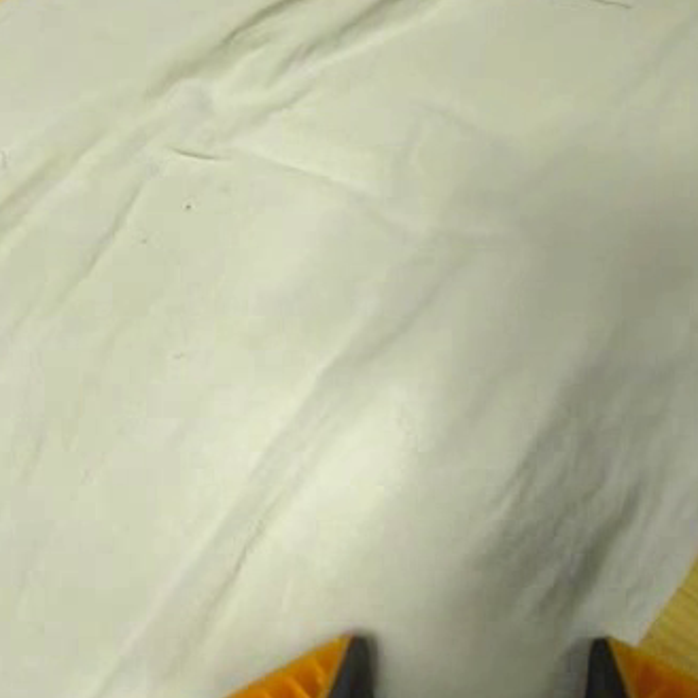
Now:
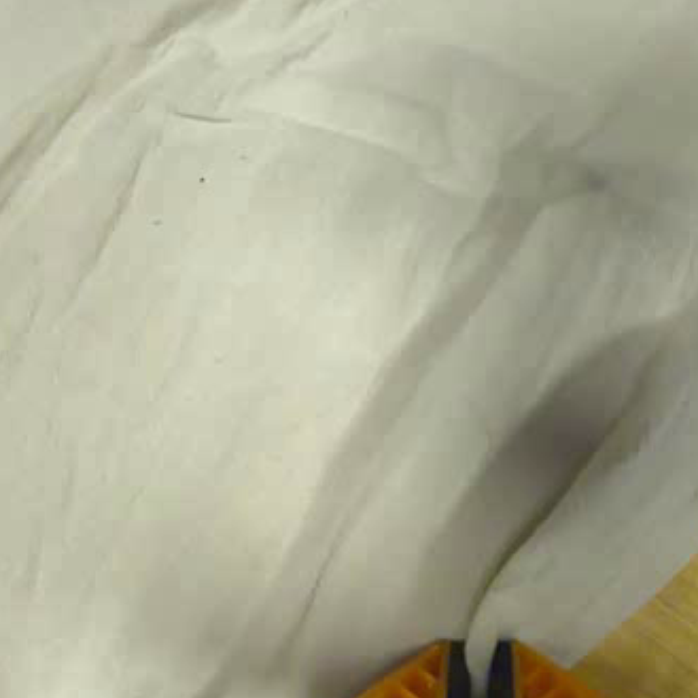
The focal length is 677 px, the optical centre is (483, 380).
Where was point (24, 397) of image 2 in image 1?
[8, 380]
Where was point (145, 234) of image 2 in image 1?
[130, 247]
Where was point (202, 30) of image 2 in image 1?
[201, 82]
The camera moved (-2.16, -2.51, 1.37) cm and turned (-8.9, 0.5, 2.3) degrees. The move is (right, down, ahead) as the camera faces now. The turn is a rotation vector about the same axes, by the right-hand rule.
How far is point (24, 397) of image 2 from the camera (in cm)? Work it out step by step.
Same point in image 1: (8, 380)
Lens distortion: too large to triangulate
Estimated depth ~ 14.8 cm
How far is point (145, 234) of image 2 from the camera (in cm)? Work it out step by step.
Same point in image 1: (130, 247)
Lens distortion: too large to triangulate
Estimated depth ~ 15.6 cm
